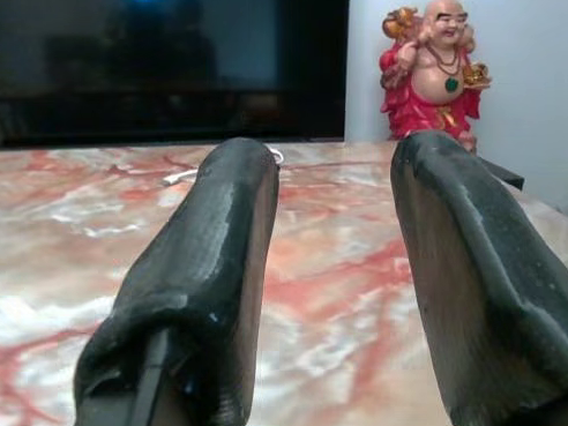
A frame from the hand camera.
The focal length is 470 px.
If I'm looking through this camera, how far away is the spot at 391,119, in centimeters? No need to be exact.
130cm.

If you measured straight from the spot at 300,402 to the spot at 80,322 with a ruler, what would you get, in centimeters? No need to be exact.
18cm.

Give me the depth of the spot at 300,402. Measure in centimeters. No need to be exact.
29cm.

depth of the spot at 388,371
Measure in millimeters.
310mm.

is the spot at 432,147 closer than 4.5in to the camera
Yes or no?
Yes.

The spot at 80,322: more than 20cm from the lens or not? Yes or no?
Yes.

